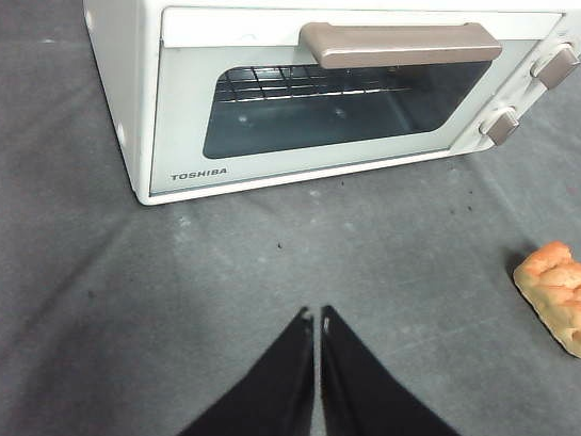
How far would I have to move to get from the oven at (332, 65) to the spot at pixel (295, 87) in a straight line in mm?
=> 213 mm
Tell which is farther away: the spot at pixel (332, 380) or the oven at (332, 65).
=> The oven at (332, 65)
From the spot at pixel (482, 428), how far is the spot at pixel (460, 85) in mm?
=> 279 mm
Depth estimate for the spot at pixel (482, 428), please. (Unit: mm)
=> 370 mm
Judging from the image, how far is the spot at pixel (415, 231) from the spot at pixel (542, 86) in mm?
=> 176 mm
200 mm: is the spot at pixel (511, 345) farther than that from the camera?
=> Yes
